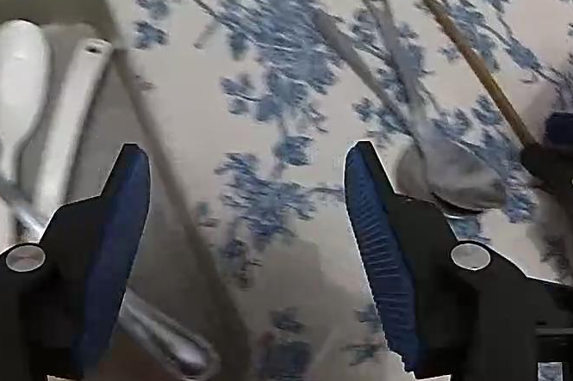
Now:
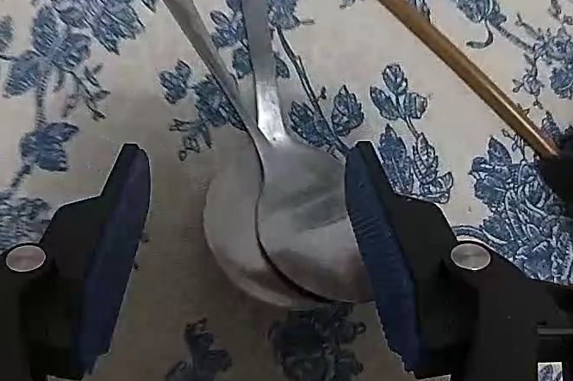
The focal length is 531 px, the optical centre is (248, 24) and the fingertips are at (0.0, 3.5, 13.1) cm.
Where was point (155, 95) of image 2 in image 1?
[353, 117]
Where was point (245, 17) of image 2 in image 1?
[398, 71]
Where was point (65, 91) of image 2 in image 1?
[297, 118]
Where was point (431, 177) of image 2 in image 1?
[513, 159]
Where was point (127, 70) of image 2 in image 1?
[333, 103]
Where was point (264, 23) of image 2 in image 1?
[410, 73]
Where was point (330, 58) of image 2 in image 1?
[447, 93]
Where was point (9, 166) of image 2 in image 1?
[268, 165]
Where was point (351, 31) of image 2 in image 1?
[456, 77]
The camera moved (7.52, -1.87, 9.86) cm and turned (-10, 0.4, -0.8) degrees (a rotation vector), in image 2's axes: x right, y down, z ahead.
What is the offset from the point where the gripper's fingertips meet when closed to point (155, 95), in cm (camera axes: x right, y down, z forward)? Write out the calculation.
Same point in image 1: (353, 117)
Lens distortion: small
Without the rotation = (353, 117) rotated by (10, -0.4, 0.8) degrees = (347, 25)
Parallax in x = 347 − 155 = 192 px
Pixels from centre = 347 − 248 = 99 px
Depth = (focal length × move right − pixels from centre × move ahead) / parallax = (531 × 7.52 − 99 × 9.86) / 192 = (3993.12 − 976.14) / 192 = 3016.98 / 192 = 15.7 cm
Right of the camera = (x − centre x) × depth / focal length = (155 − 248) × 15.7 / 531 = -2.7 cm
Down from the camera = (y − centre y) × depth / focal length = (95 − 24) × 15.7 / 531 = 2.1 cm
From the fingertips = (right, down, depth) − fingertips = (-2.7, 2.1, 15.7) − (0.0, 3.5, 13.1) = (-2.7, -1.4, 2.6) cm
Between the fingers? no
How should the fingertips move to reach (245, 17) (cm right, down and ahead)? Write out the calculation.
Same point in image 1: (398, 71)
Lens distortion: small
Without the rotation = (398, 71) rotated by (10, -0.4, 0.8) degrees = (394, -20)
Parallax in x = 394 − 245 = 149 px
Pixels from centre = 394 − 248 = 146 px
Depth = (focal length × move right − pixels from centre × move ahead) / parallax = (531 × 7.52 − 146 × 9.86) / 149 = (3993.12 − 1439.56) / 149 = 2553.56 / 149 = 17.1 cm
Right of the camera = (x − centre x) × depth / focal length = (245 − 248) × 17.1 / 531 = -0.1 cm
Down from the camera = (y − centre y) × depth / focal length = (17 − 24) × 17.1 / 531 = -0.2 cm
From the fingertips = (right, down, depth) − fingertips = (-0.1, -0.2, 17.1) − (0.0, 3.5, 13.1) = (-0.1, -3.7, 4.0) cm
Between the fingers? no
